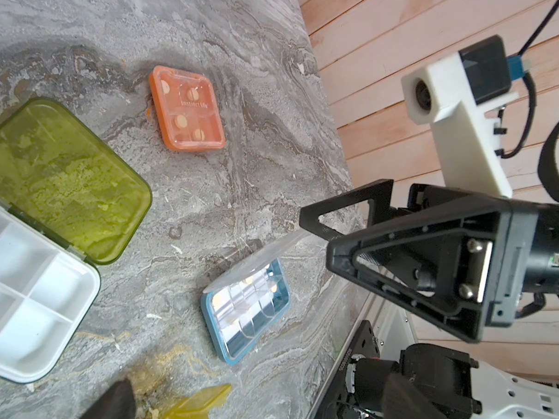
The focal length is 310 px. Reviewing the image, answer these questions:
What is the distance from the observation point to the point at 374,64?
24.44 inches

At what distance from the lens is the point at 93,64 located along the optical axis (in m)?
0.230

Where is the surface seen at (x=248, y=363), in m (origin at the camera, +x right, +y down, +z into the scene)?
(-0.032, 0.144, 0.306)

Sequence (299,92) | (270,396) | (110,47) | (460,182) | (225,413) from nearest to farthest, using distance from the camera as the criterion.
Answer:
1. (460,182)
2. (110,47)
3. (225,413)
4. (270,396)
5. (299,92)

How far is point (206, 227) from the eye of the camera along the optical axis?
29.3 centimetres

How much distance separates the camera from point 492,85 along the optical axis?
186 millimetres

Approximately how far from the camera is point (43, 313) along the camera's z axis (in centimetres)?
16.3

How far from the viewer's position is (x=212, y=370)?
0.270 m

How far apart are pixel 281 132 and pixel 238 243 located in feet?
0.576

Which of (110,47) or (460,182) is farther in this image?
(110,47)

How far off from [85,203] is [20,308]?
0.245 ft

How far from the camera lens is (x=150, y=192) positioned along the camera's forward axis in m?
0.237

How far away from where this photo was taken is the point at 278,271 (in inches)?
13.64

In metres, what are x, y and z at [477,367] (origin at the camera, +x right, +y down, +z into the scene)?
(0.230, 0.173, 0.378)

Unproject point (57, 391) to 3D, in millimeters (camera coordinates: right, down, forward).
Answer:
(-134, 103, 176)

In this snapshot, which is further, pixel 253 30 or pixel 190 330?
pixel 253 30

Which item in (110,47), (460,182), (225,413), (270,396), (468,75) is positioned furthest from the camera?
(270,396)

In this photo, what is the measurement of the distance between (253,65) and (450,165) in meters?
0.285

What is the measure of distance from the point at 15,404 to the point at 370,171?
64.9 cm

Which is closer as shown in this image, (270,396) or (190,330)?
(190,330)

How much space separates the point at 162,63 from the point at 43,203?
16.3cm

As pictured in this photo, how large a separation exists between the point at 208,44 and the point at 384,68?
398 millimetres

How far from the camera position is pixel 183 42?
312 mm
